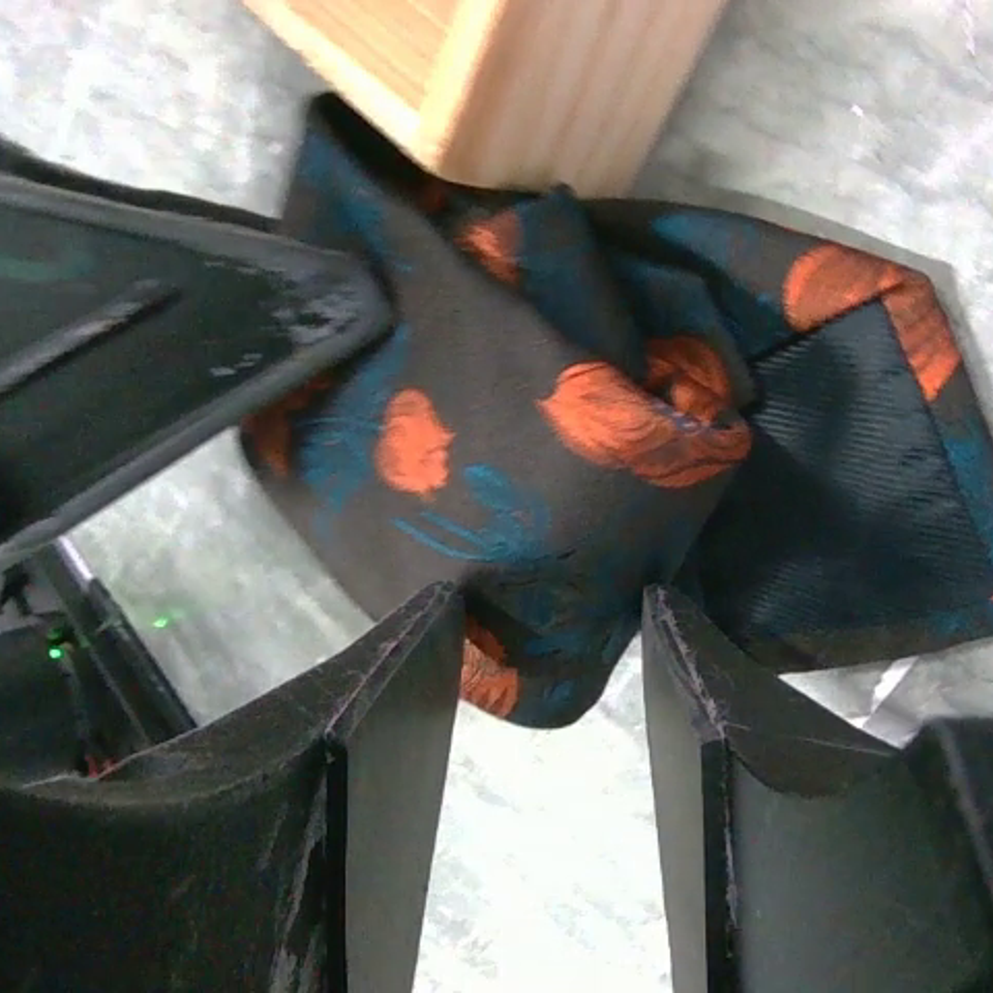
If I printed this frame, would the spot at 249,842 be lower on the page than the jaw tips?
Yes.
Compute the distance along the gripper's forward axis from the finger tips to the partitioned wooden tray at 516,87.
Looks like 47 millimeters.
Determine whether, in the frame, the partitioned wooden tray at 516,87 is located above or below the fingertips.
In the frame, the partitioned wooden tray at 516,87 is above the fingertips.
